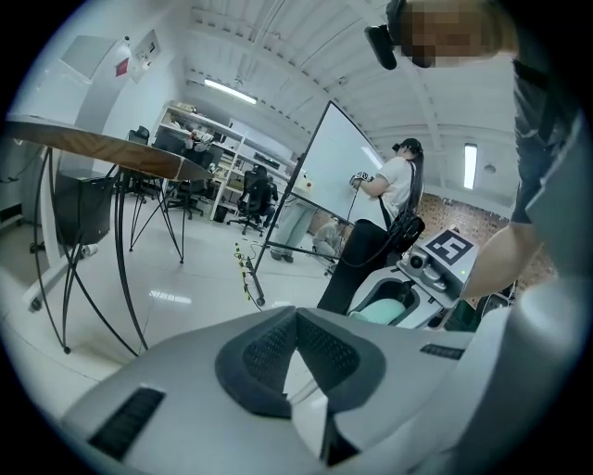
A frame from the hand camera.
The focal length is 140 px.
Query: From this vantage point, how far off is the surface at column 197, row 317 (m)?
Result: Approximately 0.931 metres
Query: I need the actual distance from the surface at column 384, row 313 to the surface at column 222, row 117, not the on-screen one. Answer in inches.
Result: Approximately 310.2 inches
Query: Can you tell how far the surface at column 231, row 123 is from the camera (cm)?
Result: Approximately 544.2 centimetres
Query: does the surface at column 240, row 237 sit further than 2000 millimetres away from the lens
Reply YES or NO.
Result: YES
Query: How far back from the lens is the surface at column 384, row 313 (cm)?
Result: Approximately 20.4 centimetres
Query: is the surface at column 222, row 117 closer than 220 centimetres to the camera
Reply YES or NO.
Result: NO
